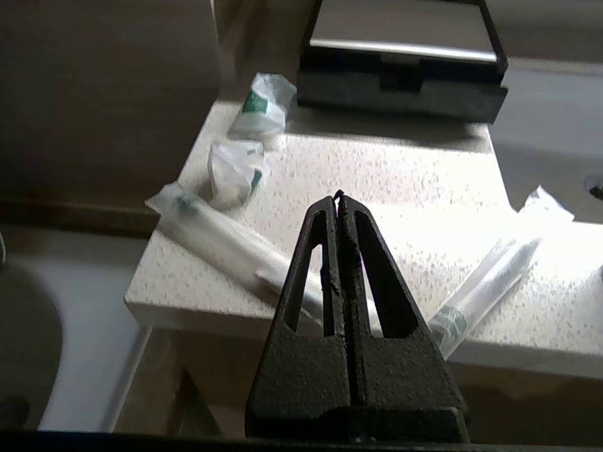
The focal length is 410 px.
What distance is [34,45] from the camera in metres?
0.498

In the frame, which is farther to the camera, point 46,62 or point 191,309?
point 46,62

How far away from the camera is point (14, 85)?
0.548 m

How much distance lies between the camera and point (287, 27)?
23.80 inches

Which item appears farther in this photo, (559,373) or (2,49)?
(2,49)

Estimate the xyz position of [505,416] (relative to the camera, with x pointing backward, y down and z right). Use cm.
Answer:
(-37.0, 17.6, 18.9)

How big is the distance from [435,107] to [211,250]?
284mm

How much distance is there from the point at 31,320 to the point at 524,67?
842 millimetres

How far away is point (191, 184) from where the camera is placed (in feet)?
1.270

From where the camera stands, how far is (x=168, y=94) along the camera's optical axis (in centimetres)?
52.6

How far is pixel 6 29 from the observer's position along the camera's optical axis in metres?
0.487

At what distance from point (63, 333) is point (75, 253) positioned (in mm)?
131

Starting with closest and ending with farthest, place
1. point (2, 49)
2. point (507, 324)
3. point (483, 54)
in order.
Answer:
point (507, 324), point (483, 54), point (2, 49)

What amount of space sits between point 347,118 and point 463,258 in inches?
8.40

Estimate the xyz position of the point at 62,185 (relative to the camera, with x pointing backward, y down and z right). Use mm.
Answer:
(-690, -69, -409)

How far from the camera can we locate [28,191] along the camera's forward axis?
2.341ft

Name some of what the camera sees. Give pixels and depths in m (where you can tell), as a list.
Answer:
- white tube (227,241): 0.340 m
- counter (378,182): 0.393 m
- box (402,95): 0.438 m
- long clear-wrapped toothbrush (484,277)

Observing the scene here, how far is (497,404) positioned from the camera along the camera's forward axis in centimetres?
35.4
